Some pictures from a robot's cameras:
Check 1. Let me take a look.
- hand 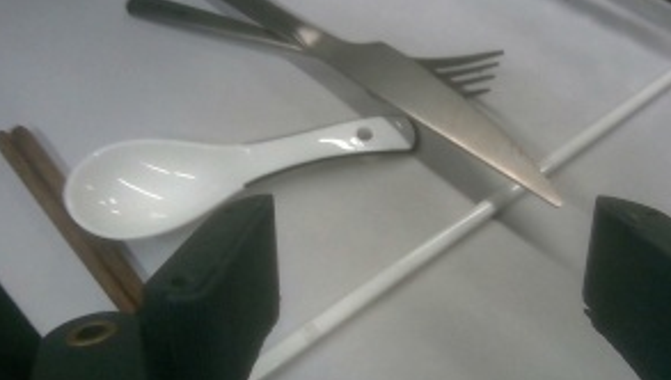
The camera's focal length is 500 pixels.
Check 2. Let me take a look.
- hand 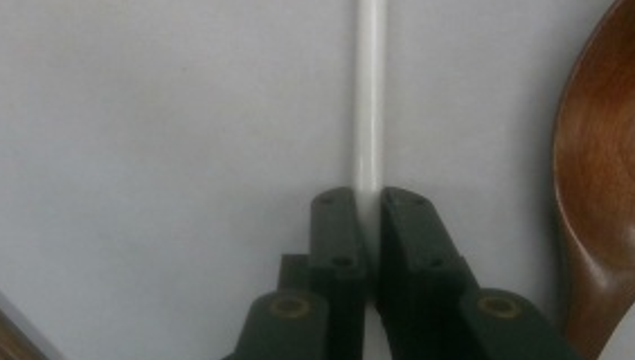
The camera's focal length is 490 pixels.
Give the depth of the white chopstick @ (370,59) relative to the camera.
0.105 meters

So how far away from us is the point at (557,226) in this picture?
0.107 meters

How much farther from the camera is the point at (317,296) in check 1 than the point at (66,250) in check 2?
0.070 meters

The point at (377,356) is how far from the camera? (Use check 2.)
0.094 meters

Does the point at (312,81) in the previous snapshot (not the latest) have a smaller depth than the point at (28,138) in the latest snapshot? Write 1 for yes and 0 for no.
0

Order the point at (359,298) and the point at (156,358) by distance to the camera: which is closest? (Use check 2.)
the point at (359,298)

